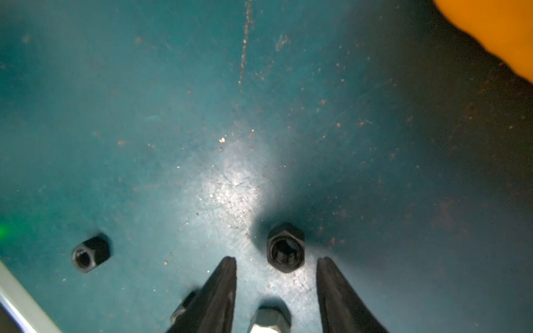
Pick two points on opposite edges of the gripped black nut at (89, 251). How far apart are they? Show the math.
Actual span ≈ 1.7 cm
Edges: (84, 241), (98, 265)
Span in pixels = √((98 − 84)² + (265 − 241)²) = 28 px
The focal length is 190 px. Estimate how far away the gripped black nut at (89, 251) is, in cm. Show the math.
Depth = focal length × actual span / span in pixels = 190 × 1.7 / 28 = 11.5 cm
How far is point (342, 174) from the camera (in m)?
0.103
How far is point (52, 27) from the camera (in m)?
0.122
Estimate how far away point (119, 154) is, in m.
0.123
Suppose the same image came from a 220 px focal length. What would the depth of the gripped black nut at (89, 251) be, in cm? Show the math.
Depth = focal length × actual span / span in pixels = 220 × 1.7 / 28 = 13.4 cm
